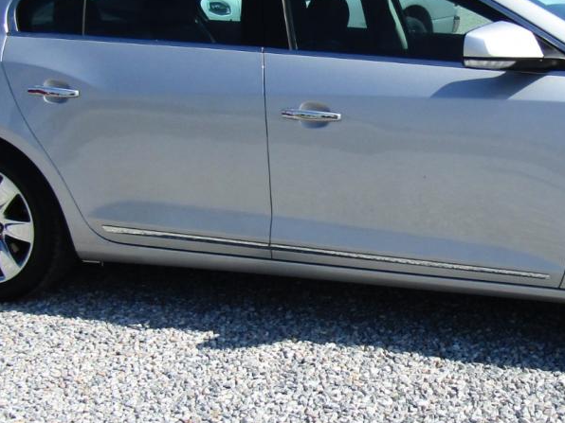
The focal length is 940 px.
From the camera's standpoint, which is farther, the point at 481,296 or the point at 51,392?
the point at 481,296

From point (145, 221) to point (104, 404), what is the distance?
985 mm

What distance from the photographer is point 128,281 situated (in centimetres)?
485

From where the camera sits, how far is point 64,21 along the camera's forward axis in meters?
4.41

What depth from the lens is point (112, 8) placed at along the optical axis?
4.31m

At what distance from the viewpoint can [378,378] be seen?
11.7 ft

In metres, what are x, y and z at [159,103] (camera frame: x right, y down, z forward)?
(-0.51, -0.46, 4.10)

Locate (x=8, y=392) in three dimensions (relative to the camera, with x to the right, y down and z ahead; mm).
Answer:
(-1005, 675, 3673)

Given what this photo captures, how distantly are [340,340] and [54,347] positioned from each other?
1.19 meters

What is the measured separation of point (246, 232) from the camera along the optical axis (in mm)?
4062

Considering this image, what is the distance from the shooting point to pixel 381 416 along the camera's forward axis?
3.27 metres

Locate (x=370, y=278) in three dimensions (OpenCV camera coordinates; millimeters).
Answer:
(371, 283, 3929)

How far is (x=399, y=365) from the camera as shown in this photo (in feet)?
12.0

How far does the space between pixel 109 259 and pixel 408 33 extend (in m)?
1.72

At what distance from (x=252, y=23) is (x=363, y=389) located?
1625mm

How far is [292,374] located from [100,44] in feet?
5.63

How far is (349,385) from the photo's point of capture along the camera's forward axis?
11.6 feet

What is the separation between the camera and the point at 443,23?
3.73 m

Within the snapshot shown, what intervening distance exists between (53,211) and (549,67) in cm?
231
